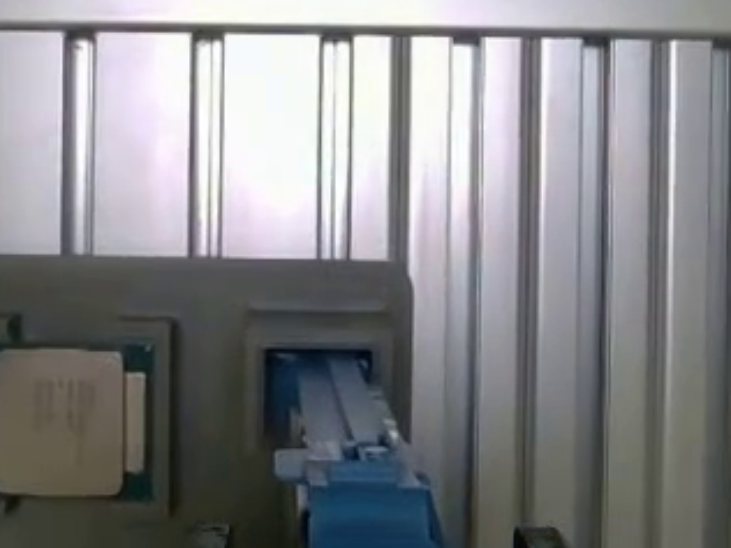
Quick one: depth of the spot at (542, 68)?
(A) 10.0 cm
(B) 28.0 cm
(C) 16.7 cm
(B) 28.0 cm
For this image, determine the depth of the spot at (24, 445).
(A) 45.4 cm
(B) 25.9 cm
(B) 25.9 cm
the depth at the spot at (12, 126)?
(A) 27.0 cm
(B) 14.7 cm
(A) 27.0 cm
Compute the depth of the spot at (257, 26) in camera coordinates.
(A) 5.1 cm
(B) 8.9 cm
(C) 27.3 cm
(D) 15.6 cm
(C) 27.3 cm
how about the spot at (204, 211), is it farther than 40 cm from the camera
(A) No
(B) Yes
(A) No
